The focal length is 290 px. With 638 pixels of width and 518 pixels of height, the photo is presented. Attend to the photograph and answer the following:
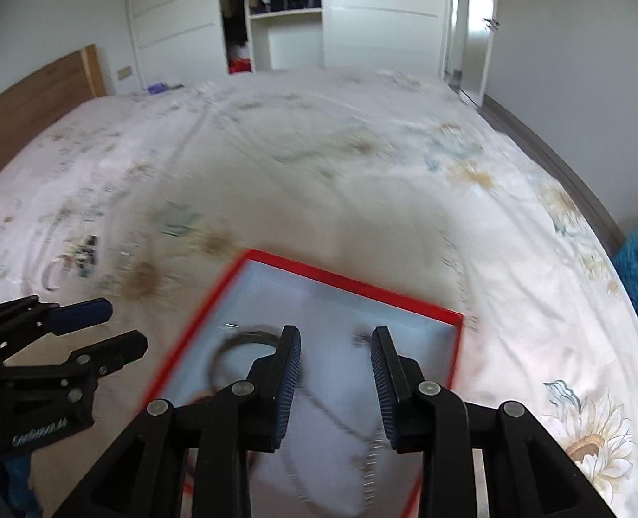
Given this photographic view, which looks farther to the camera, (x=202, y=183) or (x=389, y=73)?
(x=389, y=73)

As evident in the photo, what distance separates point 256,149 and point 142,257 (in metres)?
0.261

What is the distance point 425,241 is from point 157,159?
1.691 feet

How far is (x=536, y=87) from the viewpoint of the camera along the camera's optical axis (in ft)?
4.645

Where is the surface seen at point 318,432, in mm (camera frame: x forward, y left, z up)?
(188, 2, -131)

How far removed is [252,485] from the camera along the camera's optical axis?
0.528ft

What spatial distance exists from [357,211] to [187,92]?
1.078 meters

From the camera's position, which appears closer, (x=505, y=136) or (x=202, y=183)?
(x=202, y=183)

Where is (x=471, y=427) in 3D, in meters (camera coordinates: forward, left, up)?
(0.061, -0.041, -0.047)

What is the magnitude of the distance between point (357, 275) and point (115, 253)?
329 millimetres

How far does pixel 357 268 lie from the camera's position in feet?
0.916

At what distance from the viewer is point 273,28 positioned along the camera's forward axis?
5.808 feet

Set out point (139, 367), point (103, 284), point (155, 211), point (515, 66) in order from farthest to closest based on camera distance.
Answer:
point (515, 66) > point (155, 211) > point (103, 284) > point (139, 367)

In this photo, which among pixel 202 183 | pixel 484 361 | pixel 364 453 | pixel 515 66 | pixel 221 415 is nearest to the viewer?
pixel 221 415

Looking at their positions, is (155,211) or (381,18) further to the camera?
(381,18)

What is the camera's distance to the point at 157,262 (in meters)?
0.306

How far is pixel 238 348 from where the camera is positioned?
0.238 meters

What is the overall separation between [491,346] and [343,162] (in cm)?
31.1

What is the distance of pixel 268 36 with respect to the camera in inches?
71.85

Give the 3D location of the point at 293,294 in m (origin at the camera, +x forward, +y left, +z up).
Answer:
(0.270, 0.025, -0.034)

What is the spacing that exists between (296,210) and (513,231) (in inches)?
10.31

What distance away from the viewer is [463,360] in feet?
0.690

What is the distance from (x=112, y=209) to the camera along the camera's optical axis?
38.3 cm
